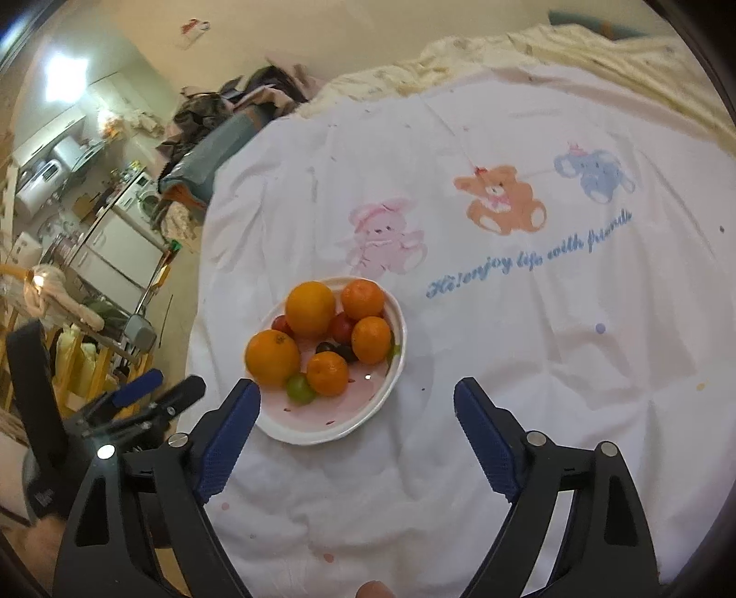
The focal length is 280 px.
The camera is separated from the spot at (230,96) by 93.5 cm.
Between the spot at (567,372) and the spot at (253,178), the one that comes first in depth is the spot at (567,372).
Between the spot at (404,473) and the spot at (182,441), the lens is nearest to the spot at (182,441).
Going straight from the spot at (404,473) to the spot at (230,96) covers 145.5 cm.
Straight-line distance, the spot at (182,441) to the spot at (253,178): 62.3 cm.
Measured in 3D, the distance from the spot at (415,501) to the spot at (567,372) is 16.4 cm.
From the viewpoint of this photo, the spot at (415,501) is 18.2 cm away.
